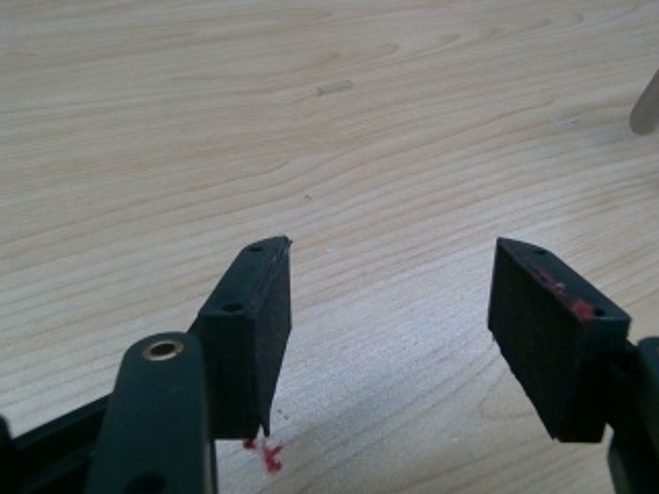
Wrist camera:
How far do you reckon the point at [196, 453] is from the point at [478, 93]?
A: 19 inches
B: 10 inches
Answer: B
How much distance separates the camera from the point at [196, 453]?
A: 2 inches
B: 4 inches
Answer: A
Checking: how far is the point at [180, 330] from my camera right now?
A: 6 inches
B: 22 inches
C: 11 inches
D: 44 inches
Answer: A
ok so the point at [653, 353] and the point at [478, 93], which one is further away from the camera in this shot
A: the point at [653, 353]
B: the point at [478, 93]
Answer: B
